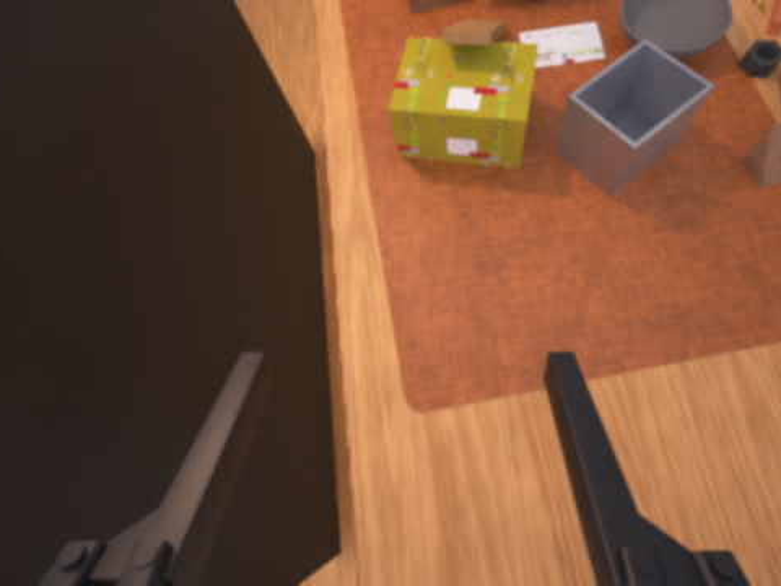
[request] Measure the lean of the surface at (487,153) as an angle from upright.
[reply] 0 deg
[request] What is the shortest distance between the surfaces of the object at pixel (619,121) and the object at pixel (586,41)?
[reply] 6 cm
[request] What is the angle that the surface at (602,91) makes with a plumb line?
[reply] 0 deg
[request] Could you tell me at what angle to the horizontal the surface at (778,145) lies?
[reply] 54 deg
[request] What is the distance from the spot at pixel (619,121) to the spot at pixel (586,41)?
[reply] 12 cm
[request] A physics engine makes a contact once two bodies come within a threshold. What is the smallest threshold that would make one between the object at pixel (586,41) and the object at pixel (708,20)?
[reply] 2 cm
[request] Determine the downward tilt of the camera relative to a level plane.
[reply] 68 deg
